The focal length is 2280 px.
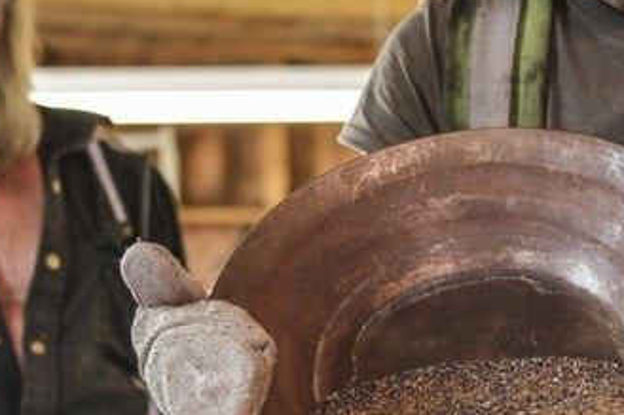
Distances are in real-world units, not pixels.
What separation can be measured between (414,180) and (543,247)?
5.4 inches

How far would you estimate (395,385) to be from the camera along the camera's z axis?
2113 mm

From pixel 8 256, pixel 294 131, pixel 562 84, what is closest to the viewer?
pixel 562 84

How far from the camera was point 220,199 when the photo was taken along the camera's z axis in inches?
344

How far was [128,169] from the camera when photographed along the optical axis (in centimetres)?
328

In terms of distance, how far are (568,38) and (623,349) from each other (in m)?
0.38

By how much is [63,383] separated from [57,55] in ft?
19.0

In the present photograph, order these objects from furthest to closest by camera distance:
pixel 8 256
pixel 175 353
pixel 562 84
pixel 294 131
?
pixel 294 131, pixel 8 256, pixel 562 84, pixel 175 353

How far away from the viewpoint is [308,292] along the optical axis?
6.96ft

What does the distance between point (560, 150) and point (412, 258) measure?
7.4 inches

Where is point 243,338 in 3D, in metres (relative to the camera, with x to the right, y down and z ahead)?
(-0.06, 0.11, 1.85)

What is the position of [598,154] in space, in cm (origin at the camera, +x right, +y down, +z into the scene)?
(26, -5, 206)

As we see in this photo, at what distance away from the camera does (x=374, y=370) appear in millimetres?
2141

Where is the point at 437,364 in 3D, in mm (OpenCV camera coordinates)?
(118, 148, 2147)

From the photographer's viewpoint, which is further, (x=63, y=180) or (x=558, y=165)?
(x=63, y=180)

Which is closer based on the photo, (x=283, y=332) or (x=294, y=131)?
(x=283, y=332)

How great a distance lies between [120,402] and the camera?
10.2 ft

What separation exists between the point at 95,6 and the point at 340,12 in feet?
3.02

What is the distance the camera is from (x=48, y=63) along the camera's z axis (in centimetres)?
876

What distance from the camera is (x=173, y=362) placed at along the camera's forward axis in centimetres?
184

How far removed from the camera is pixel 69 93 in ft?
20.4

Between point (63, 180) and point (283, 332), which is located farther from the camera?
point (63, 180)

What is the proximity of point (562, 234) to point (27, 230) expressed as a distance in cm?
125
